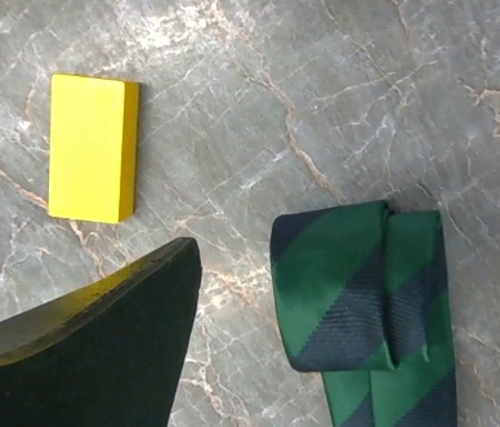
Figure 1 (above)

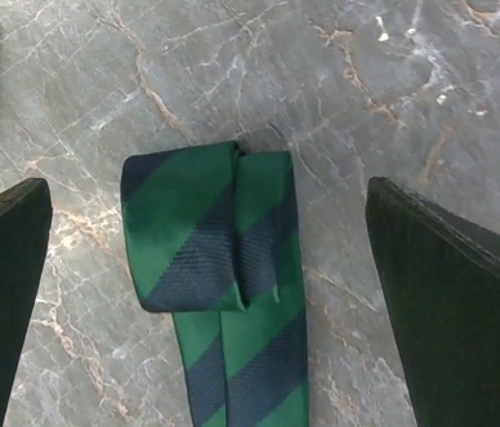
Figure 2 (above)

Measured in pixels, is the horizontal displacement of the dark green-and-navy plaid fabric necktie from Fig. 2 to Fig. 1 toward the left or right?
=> right
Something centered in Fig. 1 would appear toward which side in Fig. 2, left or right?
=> left
